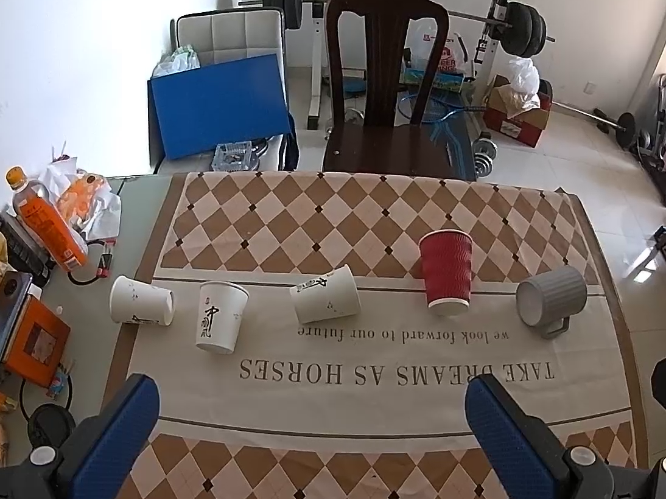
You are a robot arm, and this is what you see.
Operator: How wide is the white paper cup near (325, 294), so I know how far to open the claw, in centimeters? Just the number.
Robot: 6.1
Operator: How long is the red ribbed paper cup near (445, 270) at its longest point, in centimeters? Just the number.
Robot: 12.6
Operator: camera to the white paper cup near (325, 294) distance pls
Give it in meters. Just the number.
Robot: 0.507
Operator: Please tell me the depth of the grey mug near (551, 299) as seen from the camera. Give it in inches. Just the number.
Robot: 18.7
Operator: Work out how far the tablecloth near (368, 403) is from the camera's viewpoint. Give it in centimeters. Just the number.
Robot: 48.0
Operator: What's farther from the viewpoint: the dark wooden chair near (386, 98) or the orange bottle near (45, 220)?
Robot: dark wooden chair
